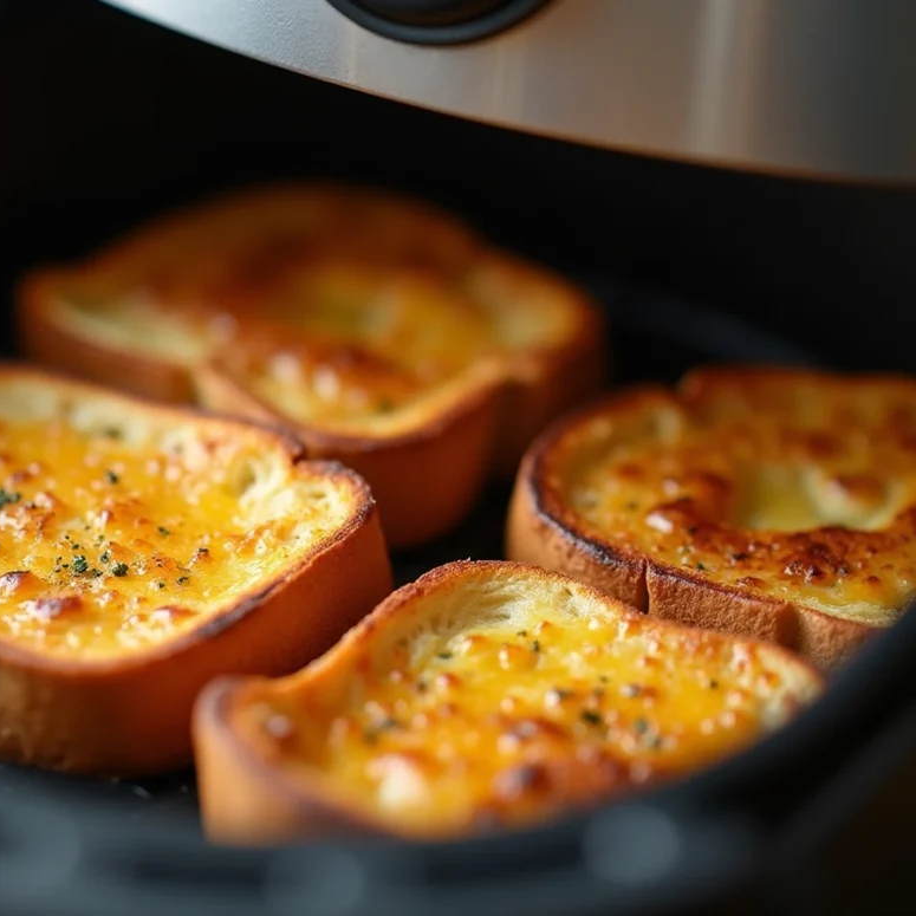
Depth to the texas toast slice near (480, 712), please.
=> 0.388 m
